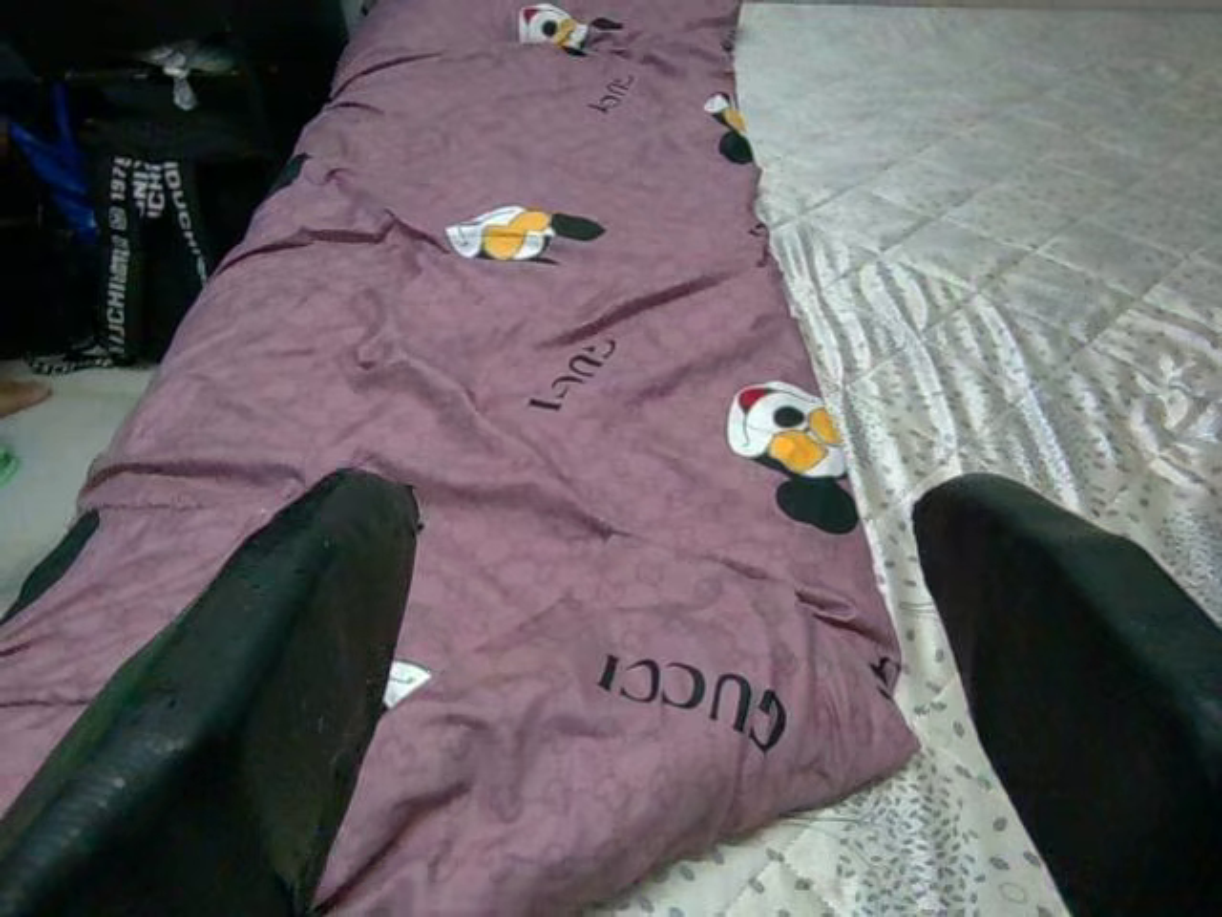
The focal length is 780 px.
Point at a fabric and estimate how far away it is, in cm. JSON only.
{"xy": [489, 314], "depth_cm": 61.8}
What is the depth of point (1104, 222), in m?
0.782
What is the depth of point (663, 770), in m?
0.330
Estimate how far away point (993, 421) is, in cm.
57.8
